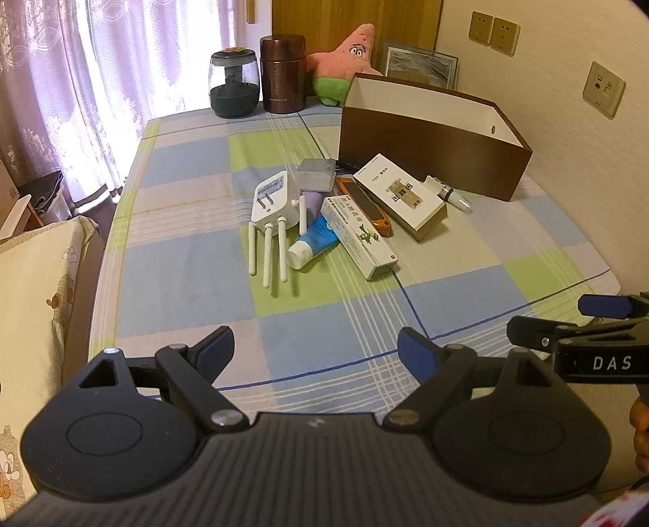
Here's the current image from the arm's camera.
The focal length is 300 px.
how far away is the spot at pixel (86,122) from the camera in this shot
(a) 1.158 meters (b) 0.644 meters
a

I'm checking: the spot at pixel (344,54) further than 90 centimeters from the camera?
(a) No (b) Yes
a

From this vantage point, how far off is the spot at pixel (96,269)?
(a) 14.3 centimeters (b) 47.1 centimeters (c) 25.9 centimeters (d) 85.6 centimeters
d

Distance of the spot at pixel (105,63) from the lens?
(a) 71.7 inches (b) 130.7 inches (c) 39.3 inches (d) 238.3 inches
c

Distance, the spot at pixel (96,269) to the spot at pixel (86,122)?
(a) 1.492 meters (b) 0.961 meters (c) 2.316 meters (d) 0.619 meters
b

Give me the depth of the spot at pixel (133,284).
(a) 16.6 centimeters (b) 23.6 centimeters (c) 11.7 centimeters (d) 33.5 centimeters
d

